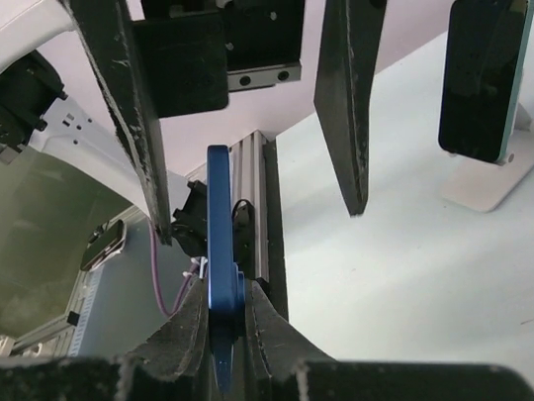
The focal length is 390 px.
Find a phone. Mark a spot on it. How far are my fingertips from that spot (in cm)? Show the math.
Where the fingertips would meet: pixel (229, 284), depth ≈ 14.9 cm
Phone: pixel (489, 30), depth ≈ 32.9 cm
Forward = object depth - fingertip depth = 32.9 - 14.9 = 18.0 cm
Right of the fingertips ≈ 22.1 cm
Down from the fingertips ≈ -19.7 cm
Distance = √(forward² + right² + down²) = √(18.0² + 22.1² + (-19.7)²) = 34.6 cm
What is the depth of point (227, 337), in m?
0.114
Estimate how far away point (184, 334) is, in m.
0.090
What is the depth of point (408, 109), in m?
0.554
